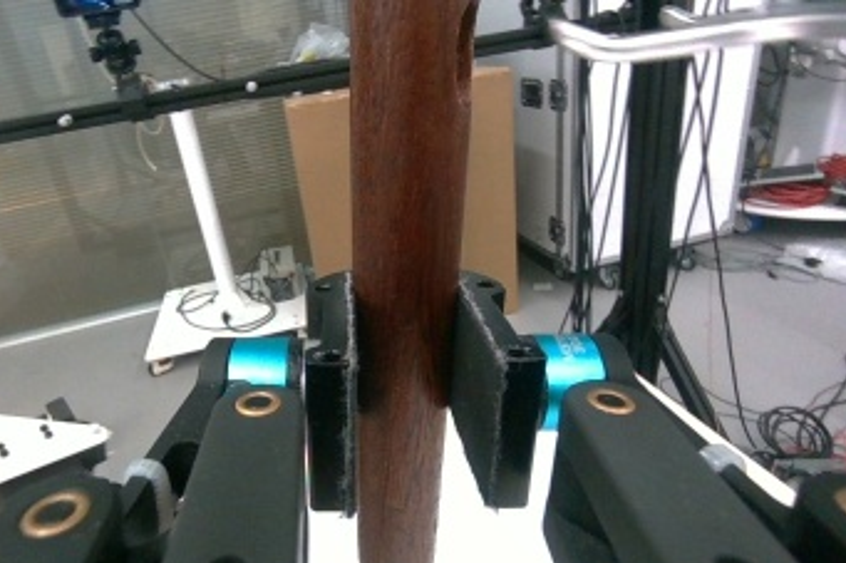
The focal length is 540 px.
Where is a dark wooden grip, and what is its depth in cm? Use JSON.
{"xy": [413, 33], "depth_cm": 7.6}
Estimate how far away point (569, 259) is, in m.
2.14
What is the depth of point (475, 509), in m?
0.49
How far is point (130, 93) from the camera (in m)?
0.97
